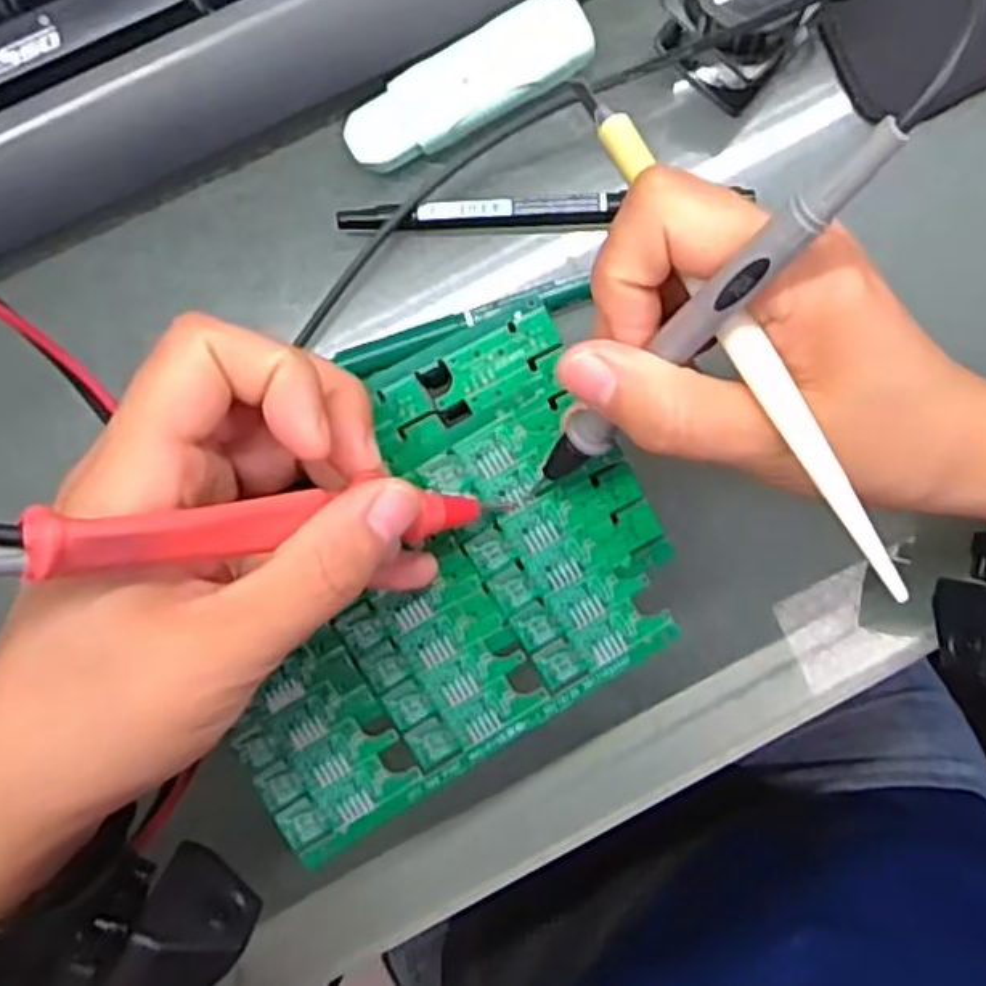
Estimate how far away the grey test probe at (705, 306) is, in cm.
22.3
